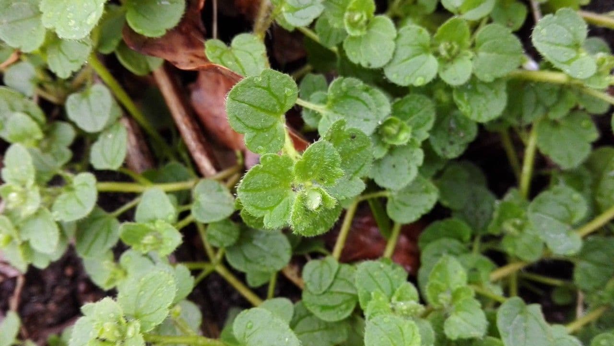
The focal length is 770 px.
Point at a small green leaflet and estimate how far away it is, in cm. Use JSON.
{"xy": [261, 109], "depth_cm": 9.7}
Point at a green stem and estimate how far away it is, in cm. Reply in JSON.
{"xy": [127, 102], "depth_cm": 12.1}
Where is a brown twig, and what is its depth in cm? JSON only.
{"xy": [185, 122], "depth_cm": 12.3}
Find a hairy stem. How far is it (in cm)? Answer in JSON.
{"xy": [344, 230], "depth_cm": 12.0}
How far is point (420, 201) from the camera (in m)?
0.115
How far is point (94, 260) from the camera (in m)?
0.119
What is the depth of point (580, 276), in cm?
12.0
